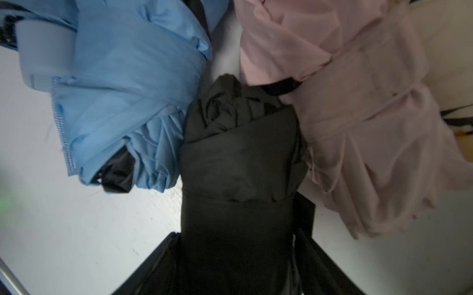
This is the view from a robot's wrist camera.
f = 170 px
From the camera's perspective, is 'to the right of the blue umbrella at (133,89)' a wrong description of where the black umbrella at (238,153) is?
no

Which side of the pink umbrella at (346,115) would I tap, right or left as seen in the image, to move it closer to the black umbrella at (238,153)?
right

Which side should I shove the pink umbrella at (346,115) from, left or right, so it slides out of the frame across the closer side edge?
left

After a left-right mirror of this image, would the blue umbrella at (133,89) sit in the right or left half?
right

